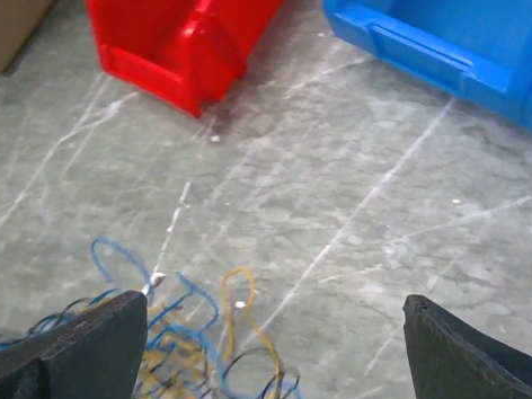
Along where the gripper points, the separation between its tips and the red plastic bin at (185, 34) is 0.253 m.
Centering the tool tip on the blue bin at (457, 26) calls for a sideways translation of 0.126 m right.
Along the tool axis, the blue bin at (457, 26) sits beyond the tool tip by 0.270 m.
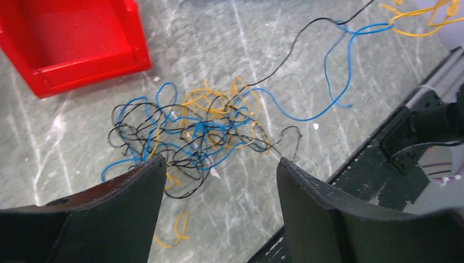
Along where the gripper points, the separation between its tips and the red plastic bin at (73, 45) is 0.177 m.
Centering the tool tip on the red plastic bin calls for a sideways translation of 0.186 m left.
